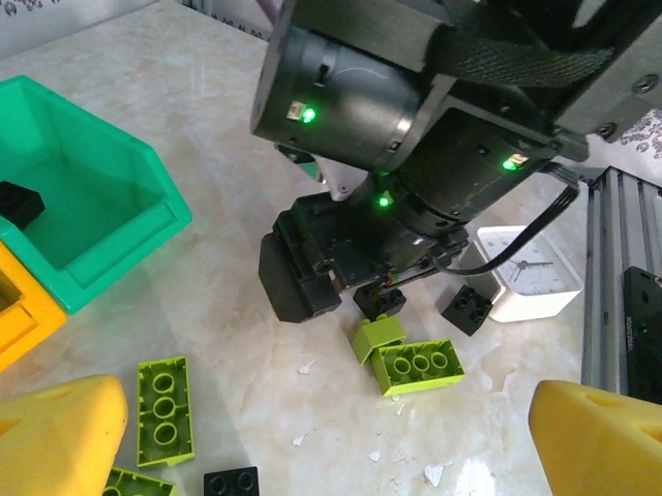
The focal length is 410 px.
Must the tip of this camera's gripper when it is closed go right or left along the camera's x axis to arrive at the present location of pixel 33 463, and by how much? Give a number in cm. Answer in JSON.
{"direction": "left", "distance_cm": 4.9}

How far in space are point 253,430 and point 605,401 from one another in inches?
9.51

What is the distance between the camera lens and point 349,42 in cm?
13.3

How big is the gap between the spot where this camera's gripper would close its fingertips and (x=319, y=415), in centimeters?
21.4

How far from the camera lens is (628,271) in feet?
1.464

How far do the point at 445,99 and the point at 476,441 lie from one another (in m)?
0.259

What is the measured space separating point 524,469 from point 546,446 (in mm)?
256

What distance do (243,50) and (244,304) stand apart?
17.20 inches

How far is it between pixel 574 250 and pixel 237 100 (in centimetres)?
44.4

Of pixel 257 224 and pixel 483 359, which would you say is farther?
pixel 257 224

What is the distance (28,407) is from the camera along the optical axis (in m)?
0.074

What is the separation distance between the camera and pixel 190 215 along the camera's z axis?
34.3cm

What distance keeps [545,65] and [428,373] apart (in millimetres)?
246

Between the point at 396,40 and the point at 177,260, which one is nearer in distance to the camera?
the point at 396,40

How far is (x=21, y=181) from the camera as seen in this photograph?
0.364 m

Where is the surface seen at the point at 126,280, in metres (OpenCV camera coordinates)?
(-0.160, 0.024, 0.327)

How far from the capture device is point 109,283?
29.2 centimetres

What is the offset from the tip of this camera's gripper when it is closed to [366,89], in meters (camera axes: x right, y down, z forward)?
(0.014, -0.091, 0.048)

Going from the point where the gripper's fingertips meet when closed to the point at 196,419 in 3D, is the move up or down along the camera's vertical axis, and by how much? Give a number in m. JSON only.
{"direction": "down", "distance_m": 0.079}

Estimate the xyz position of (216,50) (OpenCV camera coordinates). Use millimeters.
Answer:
(-156, -292, 585)

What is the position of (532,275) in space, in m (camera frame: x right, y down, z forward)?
(0.194, 0.022, 0.378)

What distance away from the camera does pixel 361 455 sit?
280mm

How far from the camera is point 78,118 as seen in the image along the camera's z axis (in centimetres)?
32.3

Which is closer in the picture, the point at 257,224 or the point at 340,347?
the point at 340,347

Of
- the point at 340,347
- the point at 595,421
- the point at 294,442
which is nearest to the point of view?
the point at 595,421

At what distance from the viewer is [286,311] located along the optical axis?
25.9 centimetres

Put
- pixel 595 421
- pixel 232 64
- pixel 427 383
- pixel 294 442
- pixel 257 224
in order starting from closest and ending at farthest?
pixel 595 421, pixel 294 442, pixel 427 383, pixel 257 224, pixel 232 64
